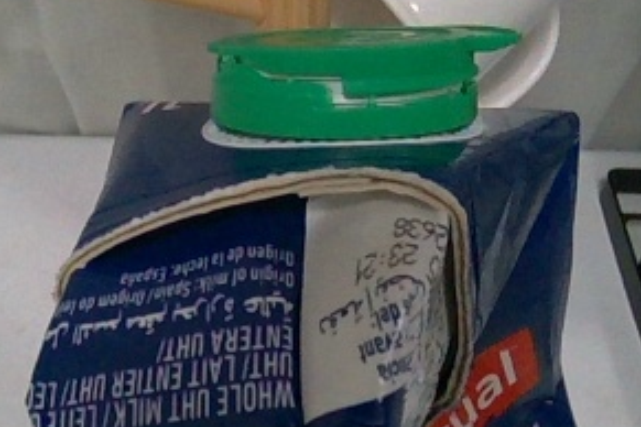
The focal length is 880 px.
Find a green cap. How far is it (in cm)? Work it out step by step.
Position in the image: (344, 80)
Edges: (215, 87), (477, 82)
Size in pixels = √((477 − 215)² + (87 − 82)²) = 262 px
Real size ≈ 2.7 cm
Depth = focal length × real size / size in pixels = 880 × 2.7 / 262 = 9.1 cm
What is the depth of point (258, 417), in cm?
6.5
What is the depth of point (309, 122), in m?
0.09
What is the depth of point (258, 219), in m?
0.08
